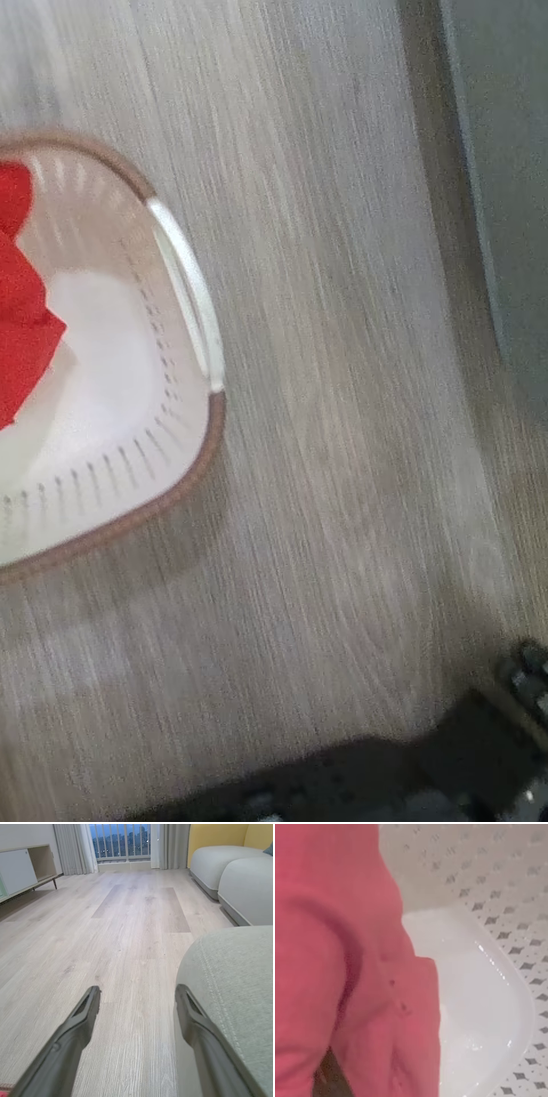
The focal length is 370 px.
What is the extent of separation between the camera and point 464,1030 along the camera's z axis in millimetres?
263

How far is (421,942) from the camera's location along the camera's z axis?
0.847 ft

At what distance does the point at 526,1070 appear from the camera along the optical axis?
254 mm

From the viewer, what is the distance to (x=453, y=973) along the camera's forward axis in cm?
26.1

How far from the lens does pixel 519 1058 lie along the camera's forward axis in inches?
10.27

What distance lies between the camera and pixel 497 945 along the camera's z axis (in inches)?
9.49

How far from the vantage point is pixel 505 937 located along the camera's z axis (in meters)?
0.228

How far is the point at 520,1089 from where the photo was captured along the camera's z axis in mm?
248

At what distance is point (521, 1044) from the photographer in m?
0.261
